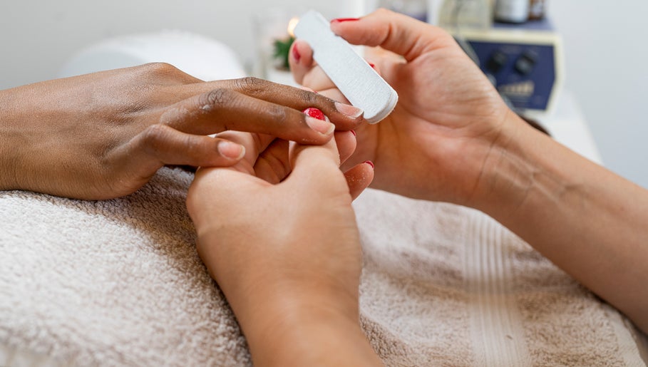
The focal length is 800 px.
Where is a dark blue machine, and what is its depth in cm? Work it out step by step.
Position in the image: (521, 63)
Edge pixels: (486, 30), (555, 95)
Size in the image = sqrt((555 - 486)**2 + (95 - 30)**2) = 95 px
Actual size ~ 10.0 cm
Distance from the camera = focal length * actual size / size in the image = 800 * 10.0 / 95 = 84.2 cm
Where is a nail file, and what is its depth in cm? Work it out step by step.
Position in the image: (347, 68)
Edge pixels: (301, 17), (387, 114)
Size in the image = sqrt((387 - 301)**2 + (114 - 17)**2) = 130 px
Actual size ~ 8.2 cm
Distance from the camera = focal length * actual size / size in the image = 800 * 8.2 / 130 = 50.5 cm
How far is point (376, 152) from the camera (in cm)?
59.0
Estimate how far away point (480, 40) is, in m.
0.846
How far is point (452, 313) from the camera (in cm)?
51.9
